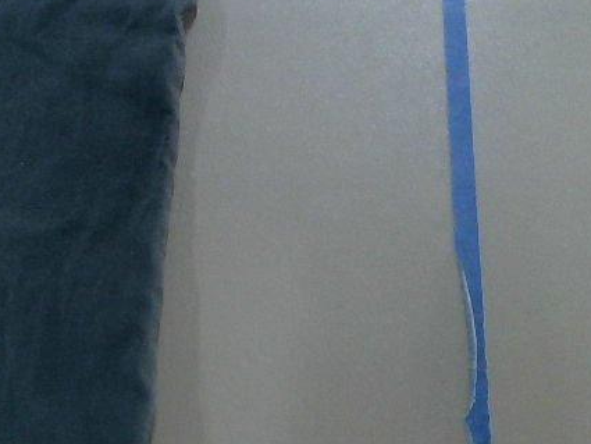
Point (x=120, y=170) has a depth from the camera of 28 centimeters.
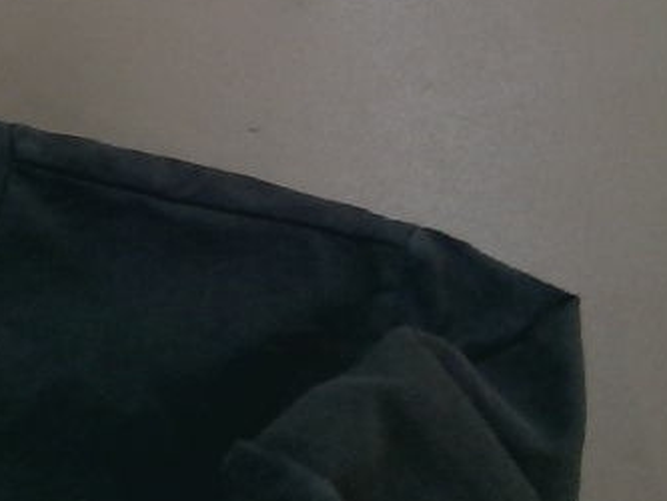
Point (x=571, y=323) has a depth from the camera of 27 centimeters.
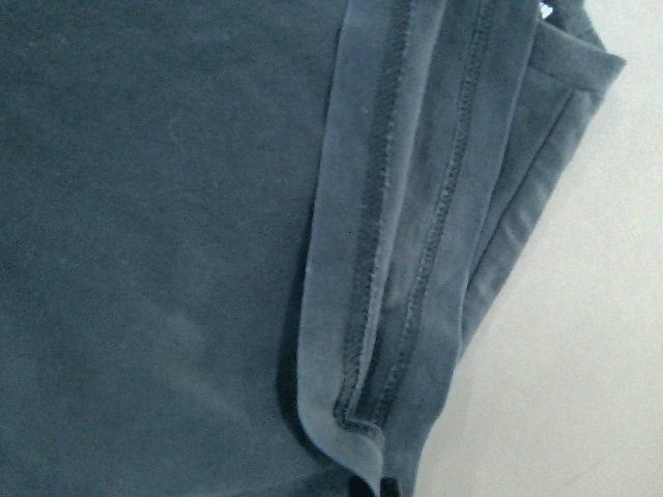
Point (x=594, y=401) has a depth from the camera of 20 centimeters.
